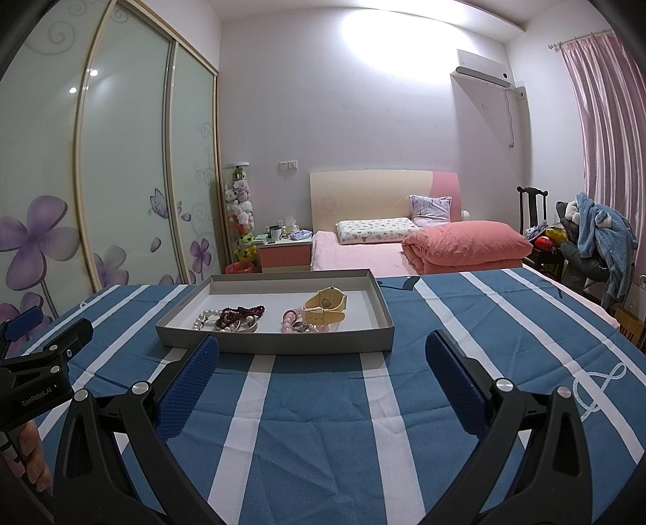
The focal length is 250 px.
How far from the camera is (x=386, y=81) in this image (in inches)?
75.45

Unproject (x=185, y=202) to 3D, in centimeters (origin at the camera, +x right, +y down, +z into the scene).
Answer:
(-100.7, -43.9, 159.5)

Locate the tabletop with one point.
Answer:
(323, 423)

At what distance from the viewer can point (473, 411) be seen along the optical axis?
60 millimetres

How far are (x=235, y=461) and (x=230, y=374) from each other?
118 mm

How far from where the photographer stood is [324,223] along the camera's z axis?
7.409 feet

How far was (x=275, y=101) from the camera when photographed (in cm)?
198.7

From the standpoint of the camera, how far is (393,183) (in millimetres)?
2152

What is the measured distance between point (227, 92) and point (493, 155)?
288.4 centimetres

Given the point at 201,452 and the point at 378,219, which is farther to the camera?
the point at 378,219

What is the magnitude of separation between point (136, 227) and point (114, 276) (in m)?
0.320

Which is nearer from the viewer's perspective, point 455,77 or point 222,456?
point 222,456

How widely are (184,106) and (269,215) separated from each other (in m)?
1.301

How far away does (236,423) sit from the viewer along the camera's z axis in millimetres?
187

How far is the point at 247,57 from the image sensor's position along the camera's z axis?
1.819m

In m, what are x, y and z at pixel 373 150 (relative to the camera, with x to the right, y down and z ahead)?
(0.472, -1.039, 2.136)

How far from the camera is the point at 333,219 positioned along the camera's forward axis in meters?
2.246

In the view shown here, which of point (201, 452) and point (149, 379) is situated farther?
point (149, 379)
